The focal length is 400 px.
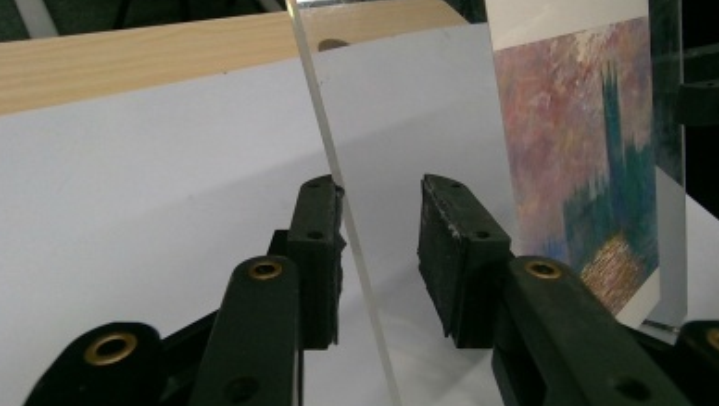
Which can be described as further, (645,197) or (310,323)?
(645,197)

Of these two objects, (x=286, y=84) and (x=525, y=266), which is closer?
(x=525, y=266)

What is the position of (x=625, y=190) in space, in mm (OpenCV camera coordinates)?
(134, -7, 204)

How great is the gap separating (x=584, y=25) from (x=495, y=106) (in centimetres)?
7.1

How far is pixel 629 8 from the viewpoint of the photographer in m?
0.194

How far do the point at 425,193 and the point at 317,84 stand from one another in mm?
40

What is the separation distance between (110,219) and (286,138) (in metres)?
0.140

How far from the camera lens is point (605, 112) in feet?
0.620

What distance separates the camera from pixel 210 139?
0.304 meters

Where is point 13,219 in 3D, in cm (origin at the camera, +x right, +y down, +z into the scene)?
(-20.2, 1.0, 23.0)

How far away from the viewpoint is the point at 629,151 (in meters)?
0.203

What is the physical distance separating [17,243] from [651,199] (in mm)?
354

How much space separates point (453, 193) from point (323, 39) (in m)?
0.050

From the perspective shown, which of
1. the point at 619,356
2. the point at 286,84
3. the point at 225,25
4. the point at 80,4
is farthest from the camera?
the point at 80,4

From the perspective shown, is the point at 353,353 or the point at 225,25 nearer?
the point at 353,353

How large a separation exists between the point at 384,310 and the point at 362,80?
0.203 feet

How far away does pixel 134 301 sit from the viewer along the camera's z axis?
0.738 ft

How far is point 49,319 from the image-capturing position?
207mm

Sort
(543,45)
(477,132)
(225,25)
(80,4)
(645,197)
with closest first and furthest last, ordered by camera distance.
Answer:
(477,132)
(543,45)
(645,197)
(225,25)
(80,4)

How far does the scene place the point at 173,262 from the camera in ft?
0.801

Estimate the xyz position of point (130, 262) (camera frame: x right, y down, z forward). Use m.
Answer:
(-0.137, 0.035, 0.236)

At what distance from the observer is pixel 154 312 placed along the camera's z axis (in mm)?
225

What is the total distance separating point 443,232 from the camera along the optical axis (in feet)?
0.296
